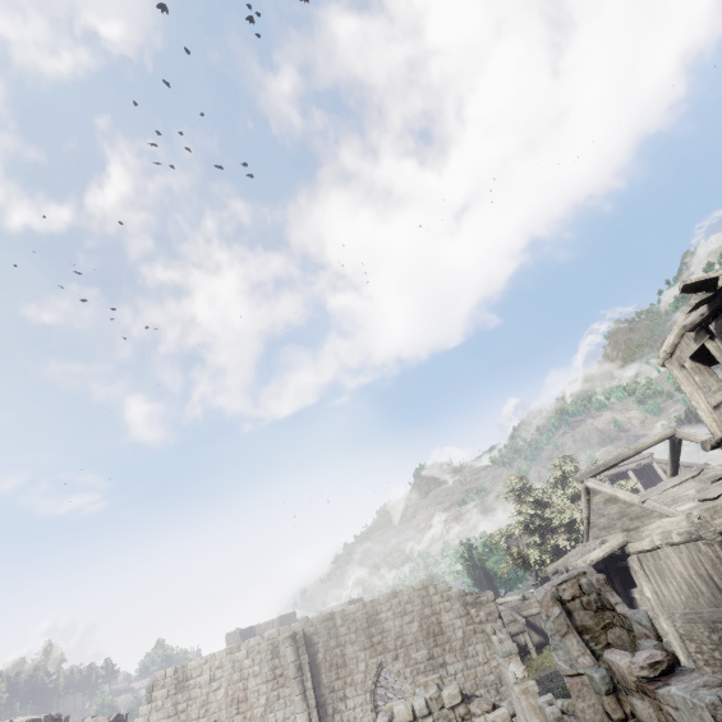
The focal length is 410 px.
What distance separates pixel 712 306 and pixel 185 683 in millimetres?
26145

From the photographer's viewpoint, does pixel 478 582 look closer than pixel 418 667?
No

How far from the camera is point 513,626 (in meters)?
28.9

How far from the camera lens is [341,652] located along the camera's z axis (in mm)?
19525

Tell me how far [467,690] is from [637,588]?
892cm

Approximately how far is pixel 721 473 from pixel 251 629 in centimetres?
5119

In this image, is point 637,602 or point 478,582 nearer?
point 637,602

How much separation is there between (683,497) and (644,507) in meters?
1.28

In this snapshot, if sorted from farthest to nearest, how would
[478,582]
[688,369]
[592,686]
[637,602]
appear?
[478,582]
[637,602]
[688,369]
[592,686]

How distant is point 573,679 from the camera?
6712 mm

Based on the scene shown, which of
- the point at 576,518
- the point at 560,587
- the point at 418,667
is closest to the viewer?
the point at 560,587

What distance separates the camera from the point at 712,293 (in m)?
9.16

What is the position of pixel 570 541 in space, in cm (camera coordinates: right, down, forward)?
(1378, 1198, 2643)

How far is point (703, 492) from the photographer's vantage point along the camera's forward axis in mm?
13990

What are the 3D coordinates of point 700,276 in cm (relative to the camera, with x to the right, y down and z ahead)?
(743, -180, 909)

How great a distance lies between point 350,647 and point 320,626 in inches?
70.8

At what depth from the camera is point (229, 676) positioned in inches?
766

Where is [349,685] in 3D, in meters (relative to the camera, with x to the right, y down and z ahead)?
(-0.56, 15.61, 18.80)

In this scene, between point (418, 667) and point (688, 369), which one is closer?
point (688, 369)

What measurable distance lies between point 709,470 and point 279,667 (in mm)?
20852

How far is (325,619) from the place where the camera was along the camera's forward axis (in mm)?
20179

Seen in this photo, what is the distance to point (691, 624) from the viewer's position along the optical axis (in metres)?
14.3

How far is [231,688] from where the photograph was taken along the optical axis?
19.2 meters
